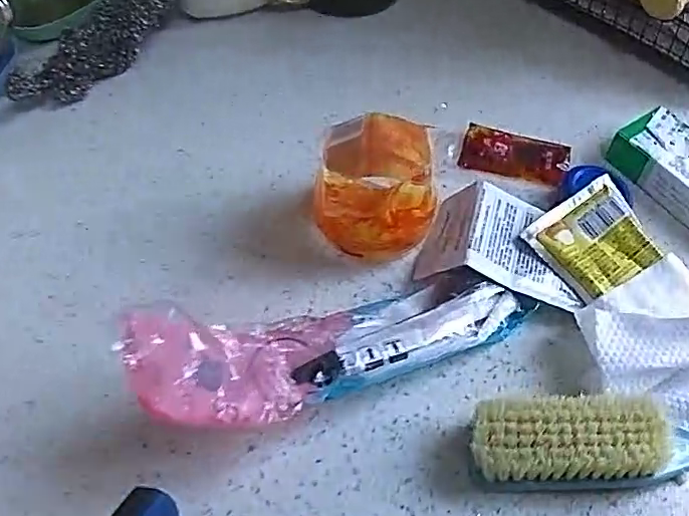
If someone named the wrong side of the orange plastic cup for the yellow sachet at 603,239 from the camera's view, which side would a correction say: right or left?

Right.

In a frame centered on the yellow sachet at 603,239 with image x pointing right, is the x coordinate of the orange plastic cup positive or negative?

Negative.

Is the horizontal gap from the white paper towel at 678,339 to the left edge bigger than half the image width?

Yes.

